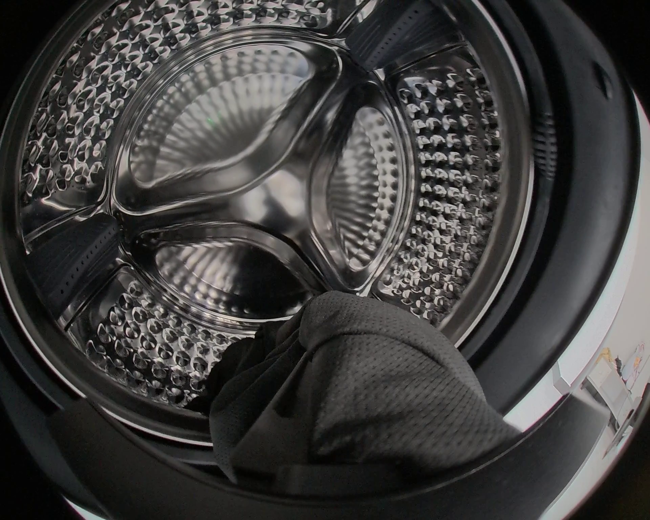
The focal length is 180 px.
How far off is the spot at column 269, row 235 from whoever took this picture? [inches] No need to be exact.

9 inches

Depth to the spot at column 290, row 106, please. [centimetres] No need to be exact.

16 centimetres

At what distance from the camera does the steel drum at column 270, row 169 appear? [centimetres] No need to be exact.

18 centimetres

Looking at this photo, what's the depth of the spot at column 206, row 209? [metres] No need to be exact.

0.18 metres

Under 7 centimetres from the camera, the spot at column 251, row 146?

no

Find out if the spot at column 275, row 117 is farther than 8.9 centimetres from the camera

yes

